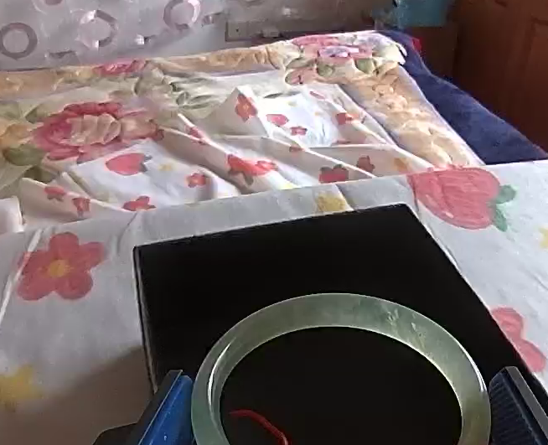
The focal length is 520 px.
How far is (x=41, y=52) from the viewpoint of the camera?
1.760m

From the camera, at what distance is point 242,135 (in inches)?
36.83

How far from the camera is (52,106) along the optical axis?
104.6 cm

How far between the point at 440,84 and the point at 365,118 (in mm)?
281

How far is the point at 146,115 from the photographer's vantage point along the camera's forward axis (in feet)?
3.321

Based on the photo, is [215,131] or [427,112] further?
[427,112]

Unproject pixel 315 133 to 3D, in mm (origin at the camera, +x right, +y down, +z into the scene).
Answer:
(77, -168, 967)

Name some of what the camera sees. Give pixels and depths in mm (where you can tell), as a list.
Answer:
- pale green jade bangle (340, 416)
- flowered quilt (145, 127): 972 mm

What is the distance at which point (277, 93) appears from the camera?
3.676ft

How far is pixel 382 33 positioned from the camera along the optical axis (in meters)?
1.359

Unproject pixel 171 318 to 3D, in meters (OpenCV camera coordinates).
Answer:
(-0.045, 0.041, 0.220)

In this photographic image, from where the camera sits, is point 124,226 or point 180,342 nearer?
point 180,342

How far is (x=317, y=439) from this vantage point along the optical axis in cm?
19.9

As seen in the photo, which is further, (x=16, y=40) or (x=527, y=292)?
(x=16, y=40)

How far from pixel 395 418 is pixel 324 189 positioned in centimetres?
17.9

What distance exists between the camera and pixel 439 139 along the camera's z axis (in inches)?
38.54

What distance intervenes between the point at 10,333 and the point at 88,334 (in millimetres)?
46

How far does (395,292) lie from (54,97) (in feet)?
3.479
